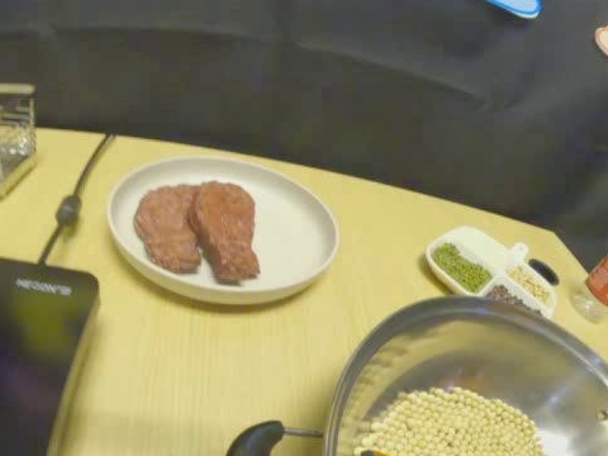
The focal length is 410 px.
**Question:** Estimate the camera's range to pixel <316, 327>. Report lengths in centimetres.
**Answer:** 30.9 centimetres from the camera.

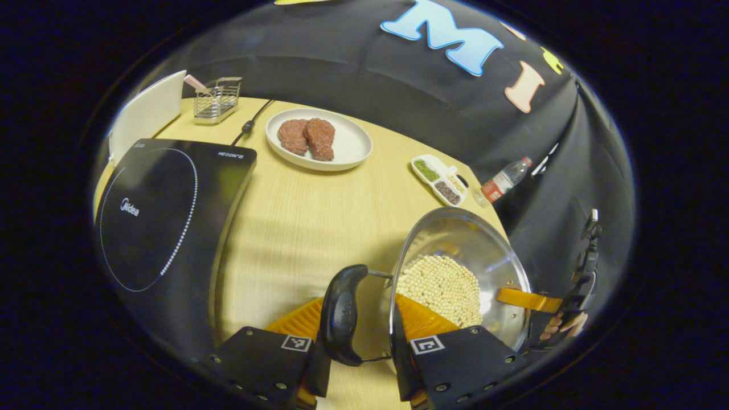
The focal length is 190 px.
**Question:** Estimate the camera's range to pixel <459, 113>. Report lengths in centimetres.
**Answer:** 49.5 centimetres from the camera.

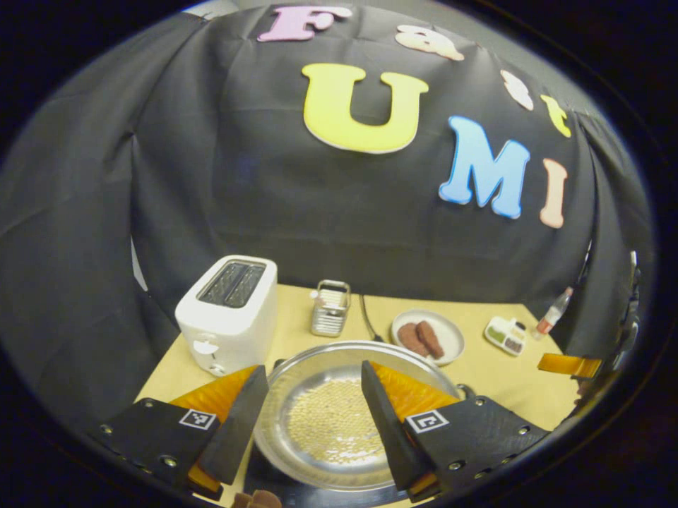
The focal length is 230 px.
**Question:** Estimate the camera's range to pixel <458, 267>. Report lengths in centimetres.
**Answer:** 70.3 centimetres from the camera.

